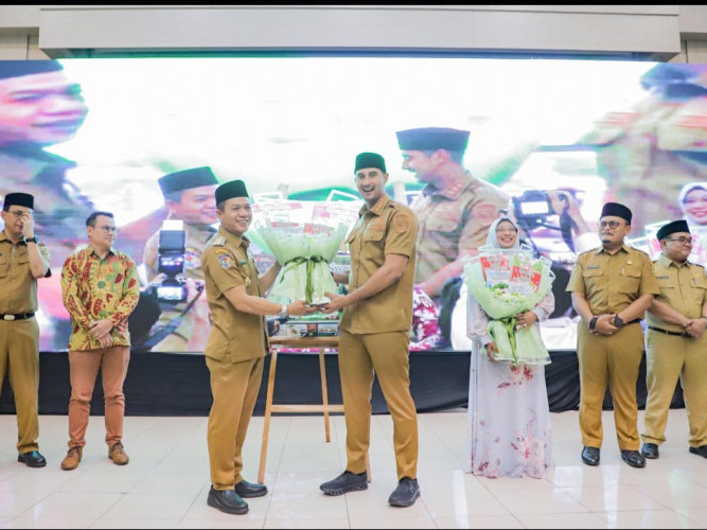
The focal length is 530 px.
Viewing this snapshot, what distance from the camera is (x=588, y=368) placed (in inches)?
136

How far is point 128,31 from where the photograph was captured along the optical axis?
5.33 meters

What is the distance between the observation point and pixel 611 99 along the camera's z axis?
5.48 m

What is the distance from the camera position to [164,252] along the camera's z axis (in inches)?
204

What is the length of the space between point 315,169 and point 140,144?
1751mm

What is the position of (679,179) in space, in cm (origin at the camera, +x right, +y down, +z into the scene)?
(335, -88, 549)

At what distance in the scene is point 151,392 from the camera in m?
5.07

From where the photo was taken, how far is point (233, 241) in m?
2.67

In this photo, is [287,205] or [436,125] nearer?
[287,205]

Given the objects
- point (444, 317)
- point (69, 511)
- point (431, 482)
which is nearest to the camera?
point (69, 511)

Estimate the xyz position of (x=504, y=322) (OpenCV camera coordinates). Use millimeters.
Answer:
(877, 337, 3111)

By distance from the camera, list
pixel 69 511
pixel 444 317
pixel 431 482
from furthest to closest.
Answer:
pixel 444 317 → pixel 431 482 → pixel 69 511

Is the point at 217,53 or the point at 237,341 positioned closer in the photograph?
the point at 237,341

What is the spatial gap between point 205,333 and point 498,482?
3.16 m

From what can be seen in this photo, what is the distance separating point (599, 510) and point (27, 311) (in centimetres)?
350

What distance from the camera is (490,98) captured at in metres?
5.41

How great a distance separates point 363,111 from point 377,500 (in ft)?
12.5

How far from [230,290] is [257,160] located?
120 inches

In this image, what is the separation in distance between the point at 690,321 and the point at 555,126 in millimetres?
2544

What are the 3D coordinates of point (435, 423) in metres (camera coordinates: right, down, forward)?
(0.72, 1.40, 4.72)

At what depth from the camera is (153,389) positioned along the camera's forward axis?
16.6 feet

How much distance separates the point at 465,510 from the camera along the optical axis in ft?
8.37

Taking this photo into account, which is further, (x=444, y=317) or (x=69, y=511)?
(x=444, y=317)
